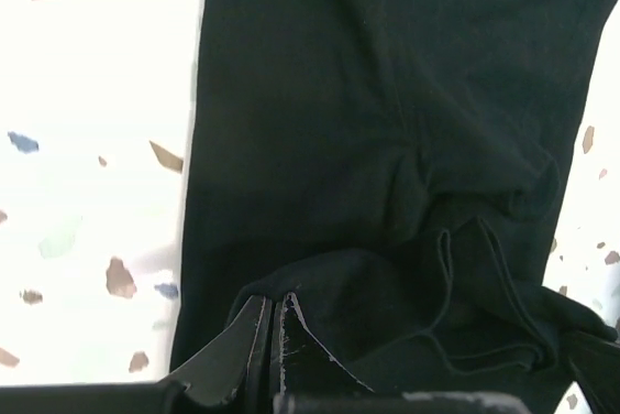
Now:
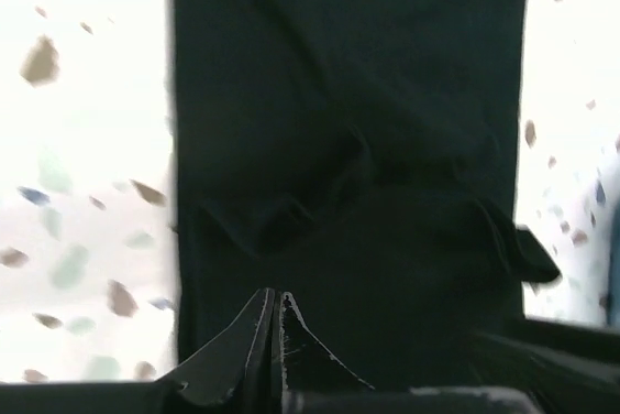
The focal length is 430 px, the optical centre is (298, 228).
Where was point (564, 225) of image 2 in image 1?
[600, 243]
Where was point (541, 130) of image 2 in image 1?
[599, 137]
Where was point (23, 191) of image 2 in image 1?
[15, 137]
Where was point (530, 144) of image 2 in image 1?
[585, 151]
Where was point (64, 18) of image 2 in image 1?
out of view
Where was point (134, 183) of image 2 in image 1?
[152, 145]
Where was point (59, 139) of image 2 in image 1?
[64, 79]
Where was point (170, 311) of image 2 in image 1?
[175, 296]
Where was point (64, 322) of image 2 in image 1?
[51, 297]
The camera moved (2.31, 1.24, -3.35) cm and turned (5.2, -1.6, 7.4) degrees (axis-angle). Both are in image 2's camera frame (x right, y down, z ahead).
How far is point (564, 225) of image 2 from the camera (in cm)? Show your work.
In image 1: (600, 243)
Lens distortion: small
Corrected for the turn = (600, 243) rotated by (-5.2, 1.6, -7.4) degrees = (621, 242)
Shift in x = 621 - 564 = 57 px
Pixels from centre = 621 - 298 = 323 px
Depth = (focal length * move right - pixels from centre * move ahead) / shift = (430 * 2.31 - 323 * (-3.35)) / 57 = (993.3 - (-1082.05)) / 57 = 2075.35 / 57 = 36.4 cm
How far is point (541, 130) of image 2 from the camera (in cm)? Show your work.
In image 1: (599, 137)
Lens distortion: small
Corrected for the turn = (599, 137) rotated by (-5.2, 1.6, -7.4) degrees = (599, 137)
Shift in x = 599 - 541 = 58 px
Pixels from centre = 599 - 298 = 301 px
Depth = (focal length * move right - pixels from centre * move ahead) / shift = (430 * 2.31 - 301 * (-3.35)) / 58 = (993.3 - (-1008.35)) / 58 = 2001.65 / 58 = 34.5 cm
